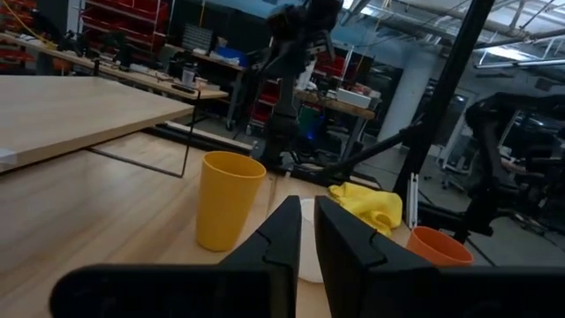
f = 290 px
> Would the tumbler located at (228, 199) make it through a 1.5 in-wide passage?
No.
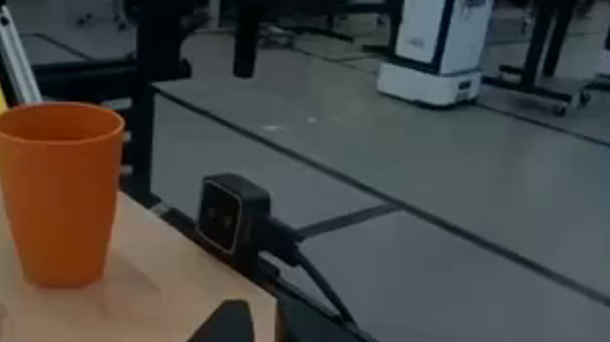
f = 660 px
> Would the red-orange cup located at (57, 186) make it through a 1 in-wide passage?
No.
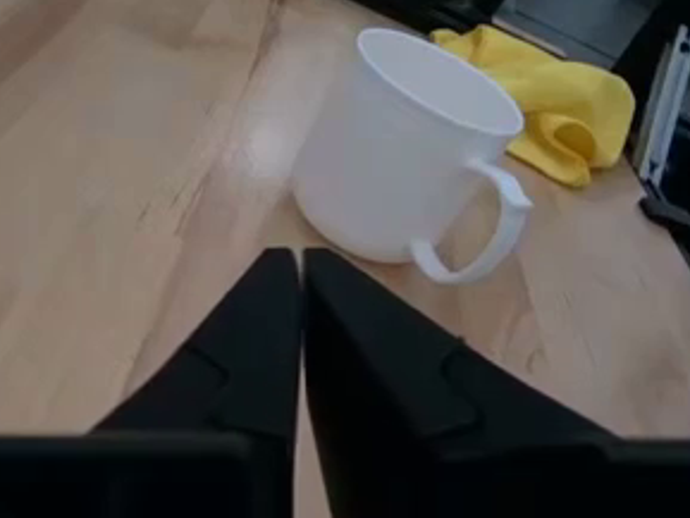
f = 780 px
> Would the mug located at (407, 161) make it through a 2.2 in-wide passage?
No.
